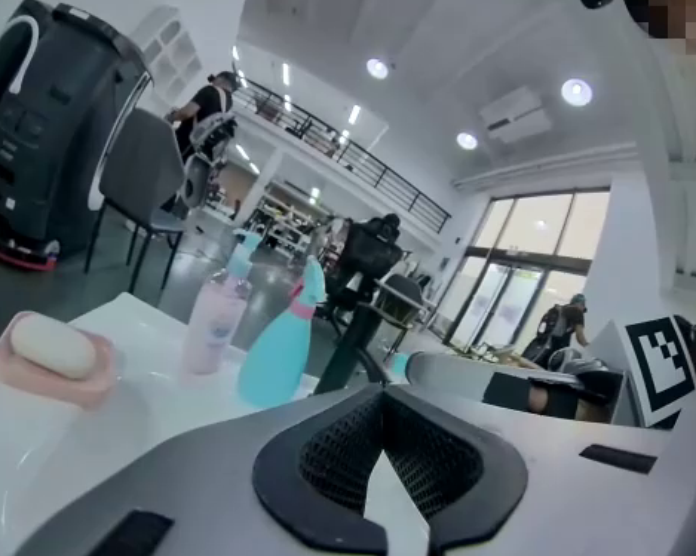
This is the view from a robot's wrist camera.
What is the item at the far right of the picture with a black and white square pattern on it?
It is a printed square marker, like a fiducial tag.

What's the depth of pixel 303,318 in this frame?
0.28 m

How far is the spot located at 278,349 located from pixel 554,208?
5.83 m

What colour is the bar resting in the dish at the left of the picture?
Creamy white

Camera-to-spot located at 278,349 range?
0.27 m

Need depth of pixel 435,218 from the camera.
6.55 m

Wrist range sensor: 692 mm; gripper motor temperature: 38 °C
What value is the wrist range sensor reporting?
The wrist range sensor is reporting 692 mm.

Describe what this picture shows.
A gripper's view of a white surface with toiletry items on it, in a large bright room with people, chairs and an upper level with railings.

